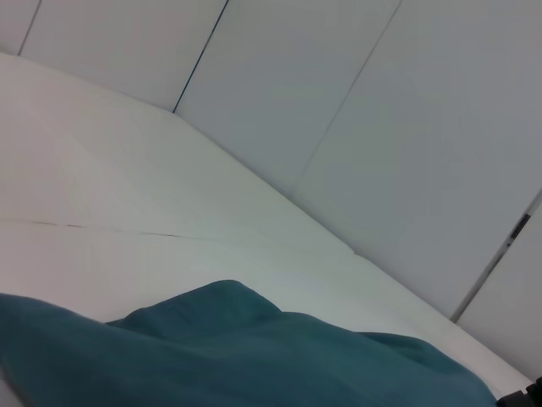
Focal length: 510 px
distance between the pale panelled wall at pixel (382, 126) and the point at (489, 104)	17.9cm.
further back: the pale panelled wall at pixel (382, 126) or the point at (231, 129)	The point at (231, 129).
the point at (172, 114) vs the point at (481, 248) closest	The point at (481, 248).
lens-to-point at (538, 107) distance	79.8cm.
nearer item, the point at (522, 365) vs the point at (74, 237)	The point at (74, 237).
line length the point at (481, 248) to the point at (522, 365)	18.1cm.
